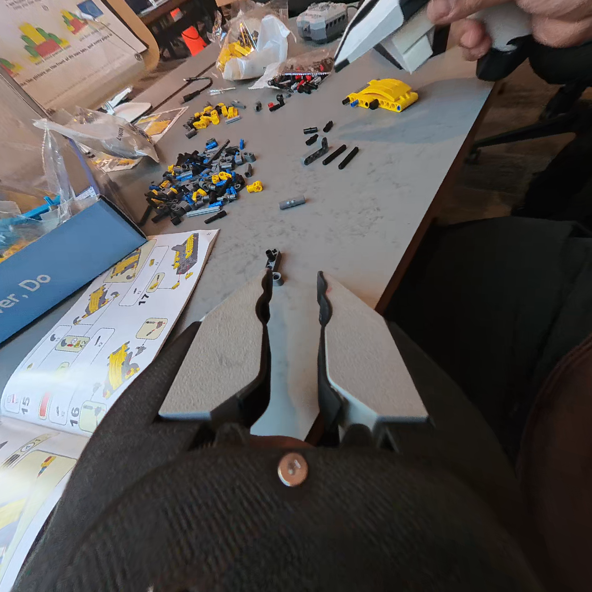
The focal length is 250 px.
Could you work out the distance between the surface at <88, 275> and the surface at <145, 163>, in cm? 22.9 cm.
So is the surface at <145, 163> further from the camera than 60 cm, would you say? No.
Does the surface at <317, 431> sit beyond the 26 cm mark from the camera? No.
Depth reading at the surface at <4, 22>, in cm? 36.2 cm.
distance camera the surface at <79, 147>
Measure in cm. 32.5 cm.
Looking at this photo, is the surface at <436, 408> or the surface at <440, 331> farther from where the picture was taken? The surface at <440, 331>.
